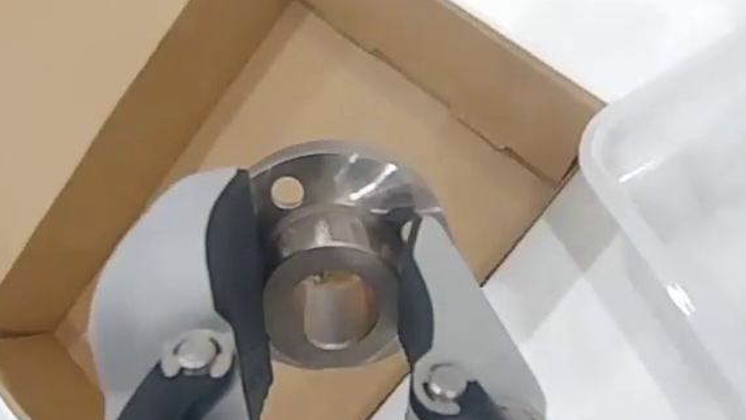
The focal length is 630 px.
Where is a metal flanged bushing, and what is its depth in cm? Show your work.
Position in the image: (334, 206)
Edge pixels: (341, 142), (364, 363)
Apparent span = sqrt((364 - 341)**2 + (363 - 142)**2) = 222 px
Physical span ~ 4.9 cm
Depth = focal length * physical span / apparent span = 630 * 4.9 / 222 = 13.9 cm
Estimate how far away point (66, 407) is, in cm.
37.4
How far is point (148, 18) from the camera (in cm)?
34.6
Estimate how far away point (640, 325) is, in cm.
30.4
